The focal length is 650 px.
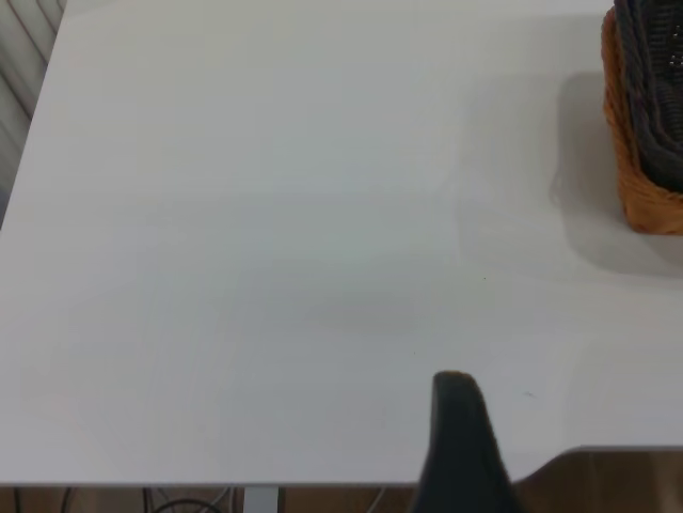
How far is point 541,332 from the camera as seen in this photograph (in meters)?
0.50

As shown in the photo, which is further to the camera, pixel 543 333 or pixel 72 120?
pixel 72 120

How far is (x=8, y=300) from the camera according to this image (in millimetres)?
513

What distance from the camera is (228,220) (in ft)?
1.78

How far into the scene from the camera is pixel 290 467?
0.45 meters

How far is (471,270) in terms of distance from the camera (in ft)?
1.71

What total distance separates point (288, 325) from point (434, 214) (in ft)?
0.51

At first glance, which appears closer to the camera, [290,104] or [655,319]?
[655,319]

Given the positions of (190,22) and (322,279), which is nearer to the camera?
(322,279)

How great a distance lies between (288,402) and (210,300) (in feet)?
0.34

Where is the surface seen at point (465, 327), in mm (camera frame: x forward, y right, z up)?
(498, 89, -48)

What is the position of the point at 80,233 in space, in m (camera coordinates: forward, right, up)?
(0.540, -0.220, 0.025)

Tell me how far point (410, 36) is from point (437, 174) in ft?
0.53

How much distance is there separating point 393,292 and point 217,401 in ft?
0.51

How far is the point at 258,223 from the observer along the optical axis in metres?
0.54

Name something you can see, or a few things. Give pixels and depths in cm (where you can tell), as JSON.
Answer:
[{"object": "brown basket", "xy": [640, 192], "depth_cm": 47.3}, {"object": "black basket", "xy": [656, 95]}]

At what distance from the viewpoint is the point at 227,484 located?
0.44 meters

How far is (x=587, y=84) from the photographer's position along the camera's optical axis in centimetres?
60.6
